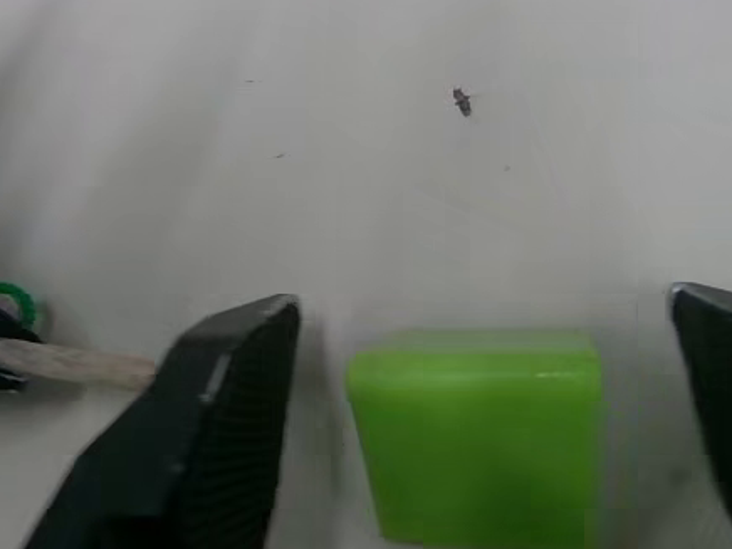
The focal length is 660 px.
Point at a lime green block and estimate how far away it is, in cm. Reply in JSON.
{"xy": [479, 437], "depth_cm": 8.2}
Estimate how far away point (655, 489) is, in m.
0.090
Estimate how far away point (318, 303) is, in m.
0.110
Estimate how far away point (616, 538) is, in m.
0.088
